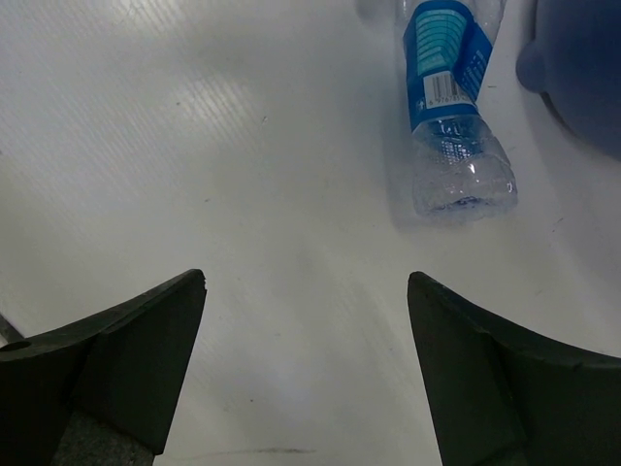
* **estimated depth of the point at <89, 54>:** 0.213 meters
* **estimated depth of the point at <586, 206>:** 0.292 meters
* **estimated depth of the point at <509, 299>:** 0.289 meters
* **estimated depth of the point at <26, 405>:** 0.060 meters
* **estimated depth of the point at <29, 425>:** 0.062 meters
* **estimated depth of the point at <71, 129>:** 0.216 meters
